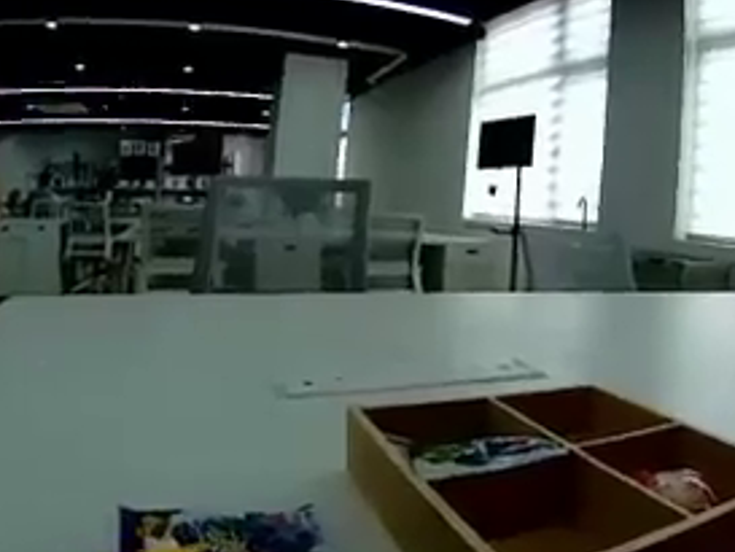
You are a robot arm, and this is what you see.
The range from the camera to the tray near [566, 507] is 0.29 m.
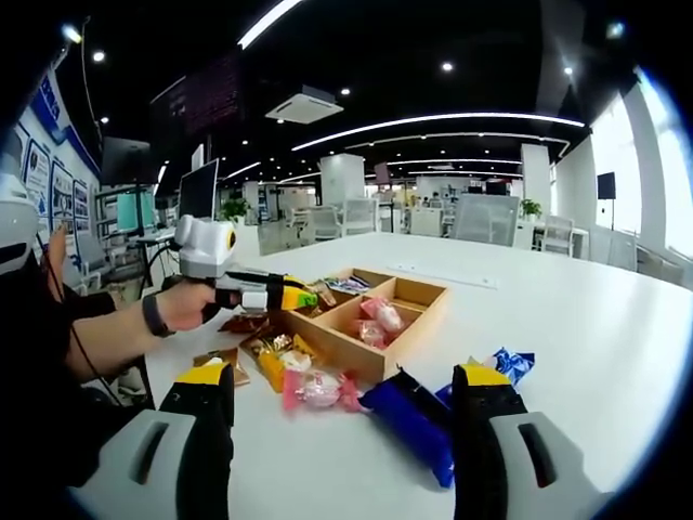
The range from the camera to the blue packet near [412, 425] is 0.13 m.
